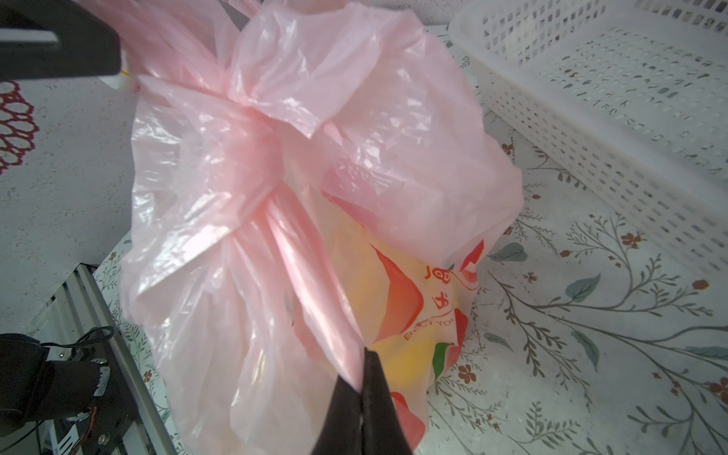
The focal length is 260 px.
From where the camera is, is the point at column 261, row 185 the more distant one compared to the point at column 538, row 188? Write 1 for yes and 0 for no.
0
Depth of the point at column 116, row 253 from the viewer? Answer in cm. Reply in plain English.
The point at column 116, row 253 sits about 52.1 cm away.
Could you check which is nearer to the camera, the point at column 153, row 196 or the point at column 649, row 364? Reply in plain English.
I'd say the point at column 153, row 196.
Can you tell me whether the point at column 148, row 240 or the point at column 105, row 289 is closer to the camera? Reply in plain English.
Going with the point at column 148, row 240.
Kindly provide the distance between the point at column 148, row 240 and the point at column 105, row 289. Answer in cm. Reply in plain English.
Looks like 57.3 cm.
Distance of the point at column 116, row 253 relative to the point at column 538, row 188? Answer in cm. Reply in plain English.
Just about 74.1 cm.
